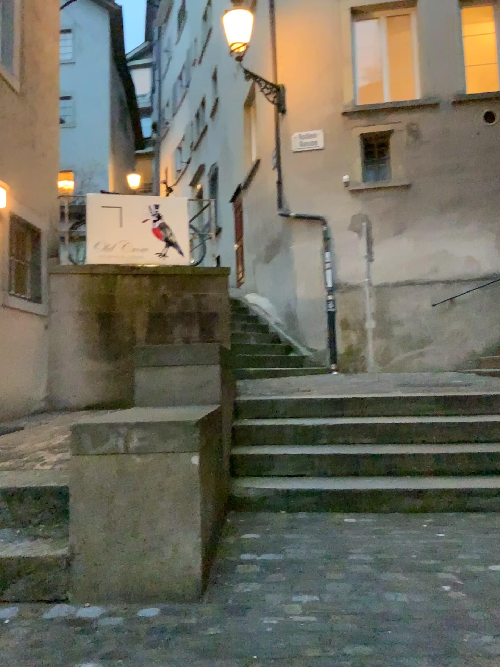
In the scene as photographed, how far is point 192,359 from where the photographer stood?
3113 millimetres

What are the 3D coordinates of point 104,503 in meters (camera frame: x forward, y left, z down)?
(2.07, 0.54, 0.66)

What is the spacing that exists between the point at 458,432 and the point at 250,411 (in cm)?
150

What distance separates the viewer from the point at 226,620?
1.86 m

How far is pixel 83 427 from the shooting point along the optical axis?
2.15 metres

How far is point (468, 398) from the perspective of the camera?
4016mm

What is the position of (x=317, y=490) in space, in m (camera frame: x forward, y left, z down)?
(3.30, -0.41, 0.97)

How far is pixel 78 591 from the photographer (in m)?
2.03

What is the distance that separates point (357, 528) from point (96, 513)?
4.56 feet

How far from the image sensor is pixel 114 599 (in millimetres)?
2010

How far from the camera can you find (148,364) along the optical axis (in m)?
3.14

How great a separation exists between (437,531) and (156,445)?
1549 millimetres

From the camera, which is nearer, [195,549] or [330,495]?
[195,549]

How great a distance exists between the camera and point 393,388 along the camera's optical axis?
4.28 metres

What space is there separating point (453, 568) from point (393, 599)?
16.8 inches

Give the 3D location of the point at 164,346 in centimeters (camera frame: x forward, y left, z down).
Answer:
(320, 49, 12)

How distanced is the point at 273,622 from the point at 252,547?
2.50ft

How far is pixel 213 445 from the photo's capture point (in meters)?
2.73

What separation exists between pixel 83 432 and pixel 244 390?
2.55 m
